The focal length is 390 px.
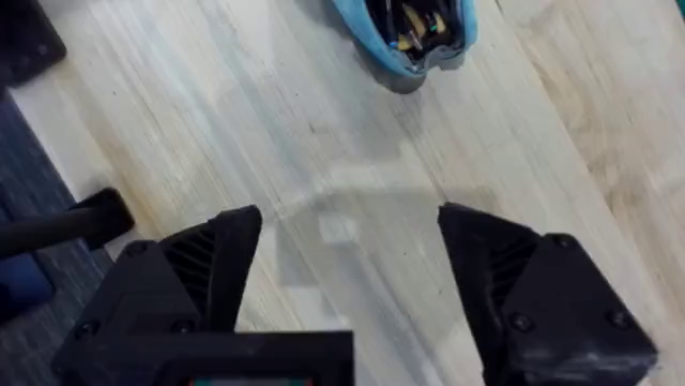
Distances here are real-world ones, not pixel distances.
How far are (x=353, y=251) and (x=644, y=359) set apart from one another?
29.9cm

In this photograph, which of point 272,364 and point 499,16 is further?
point 499,16

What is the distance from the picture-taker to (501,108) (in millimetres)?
372

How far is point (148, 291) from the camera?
12.2 cm

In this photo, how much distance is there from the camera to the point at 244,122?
0.378m

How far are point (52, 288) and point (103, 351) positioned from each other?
1480 mm

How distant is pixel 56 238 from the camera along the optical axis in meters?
0.315

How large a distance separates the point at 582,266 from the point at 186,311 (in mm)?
120

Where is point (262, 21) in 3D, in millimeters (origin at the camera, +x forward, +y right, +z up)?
(371, -80, 157)

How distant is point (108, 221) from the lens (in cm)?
37.0

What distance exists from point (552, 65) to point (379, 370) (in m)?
0.339

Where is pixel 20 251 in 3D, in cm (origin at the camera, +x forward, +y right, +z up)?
(28.7, -24.0, -4.7)

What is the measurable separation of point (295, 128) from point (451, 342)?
0.260 meters

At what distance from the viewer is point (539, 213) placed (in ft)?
1.238

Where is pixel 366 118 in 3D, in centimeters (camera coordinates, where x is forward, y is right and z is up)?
(37.5, 1.9, 6.6)

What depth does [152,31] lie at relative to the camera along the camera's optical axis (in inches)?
14.71

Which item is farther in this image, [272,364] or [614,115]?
[614,115]

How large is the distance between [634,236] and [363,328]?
277 millimetres

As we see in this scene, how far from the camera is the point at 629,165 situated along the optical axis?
0.373 metres

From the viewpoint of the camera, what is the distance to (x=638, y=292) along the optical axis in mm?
380
